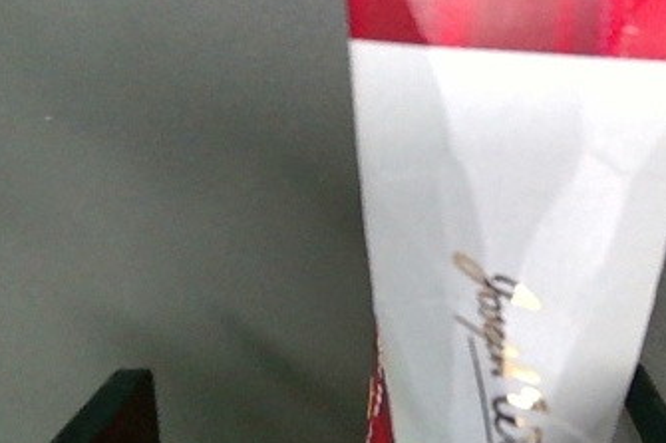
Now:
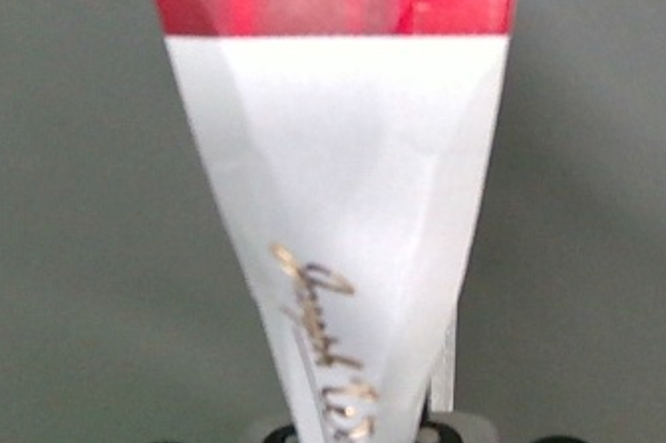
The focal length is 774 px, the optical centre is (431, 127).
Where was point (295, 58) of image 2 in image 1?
moved
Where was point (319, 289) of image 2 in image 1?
moved
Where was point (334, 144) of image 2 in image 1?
moved
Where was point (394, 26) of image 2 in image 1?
moved
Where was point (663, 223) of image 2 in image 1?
out of view
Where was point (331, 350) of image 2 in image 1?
moved
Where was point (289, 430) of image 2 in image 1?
on the gripper
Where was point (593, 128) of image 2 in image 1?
out of view
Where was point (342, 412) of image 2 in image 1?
moved
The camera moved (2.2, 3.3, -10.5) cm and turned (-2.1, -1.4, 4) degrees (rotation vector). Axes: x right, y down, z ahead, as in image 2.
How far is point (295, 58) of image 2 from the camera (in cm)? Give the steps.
Same point in image 1: it moved, so can't triangulate
Depth by eye ~ 8.4 cm
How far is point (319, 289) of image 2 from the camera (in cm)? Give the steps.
Same point in image 1: it moved, so can't triangulate
Depth by eye ~ 9.2 cm
